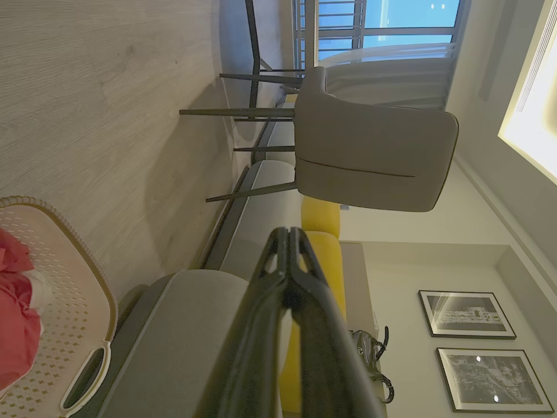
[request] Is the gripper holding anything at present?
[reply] No, the gripper does not appear to be holding anything.
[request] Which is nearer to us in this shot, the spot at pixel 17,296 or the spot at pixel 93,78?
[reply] spot at pixel 17,296
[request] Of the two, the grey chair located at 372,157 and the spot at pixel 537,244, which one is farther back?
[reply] spot at pixel 537,244
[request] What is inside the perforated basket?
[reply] Red or pink fabric, with something white.
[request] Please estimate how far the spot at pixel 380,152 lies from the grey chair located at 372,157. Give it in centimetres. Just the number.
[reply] 3.0
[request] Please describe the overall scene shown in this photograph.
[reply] The photograph shows an indoor living space with a wood-look floor, seen with the camera turned on its side. There is grey and yellow upholstered seating, a chair with thin dark legs, and a light-coloured laundry-style basket. Framed pictures hang on the wall, and a window with a sheer curtain is visible at the far end.
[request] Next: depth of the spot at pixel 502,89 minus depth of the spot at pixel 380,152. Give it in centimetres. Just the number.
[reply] 173.7
